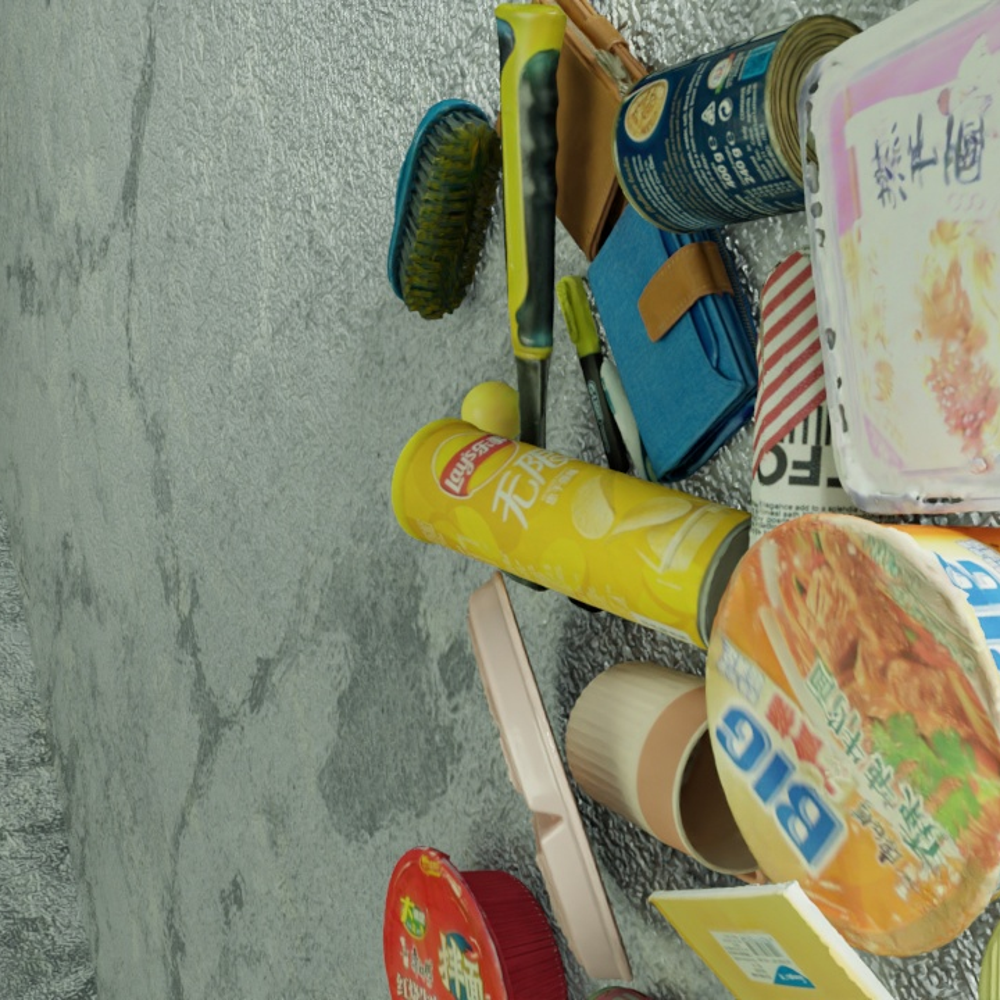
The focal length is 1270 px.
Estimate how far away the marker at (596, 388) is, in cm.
72.7
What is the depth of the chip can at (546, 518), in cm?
64.7
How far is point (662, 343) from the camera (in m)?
0.625
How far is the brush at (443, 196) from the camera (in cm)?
82.4
